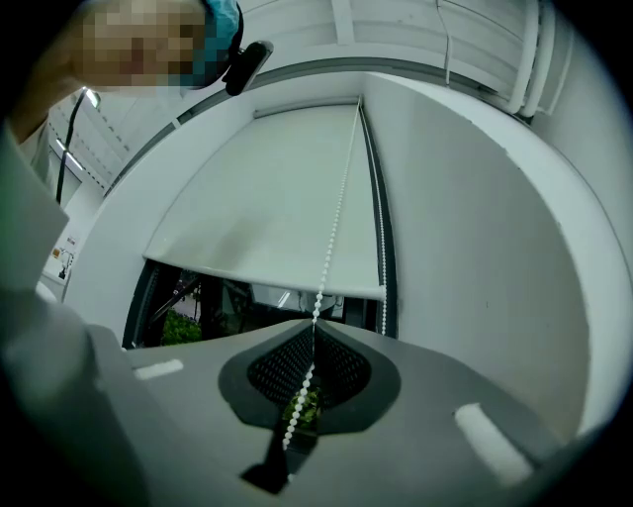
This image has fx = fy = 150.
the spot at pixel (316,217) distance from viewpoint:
0.29 meters
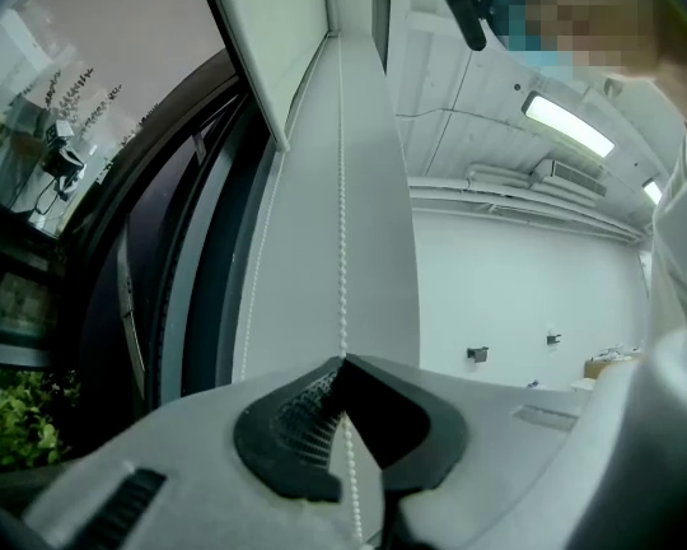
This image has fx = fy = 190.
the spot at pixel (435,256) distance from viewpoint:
1.76 meters
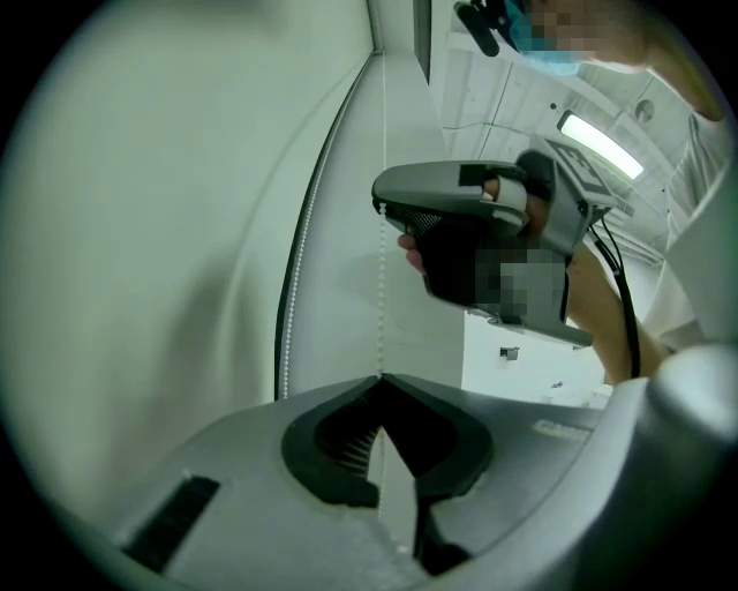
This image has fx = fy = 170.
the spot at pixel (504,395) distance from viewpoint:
1.35 meters
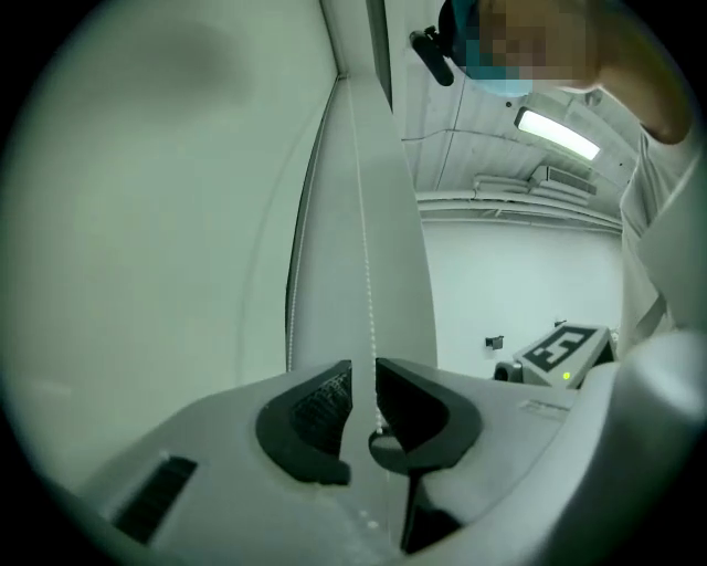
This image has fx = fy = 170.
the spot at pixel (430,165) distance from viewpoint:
1.41 meters
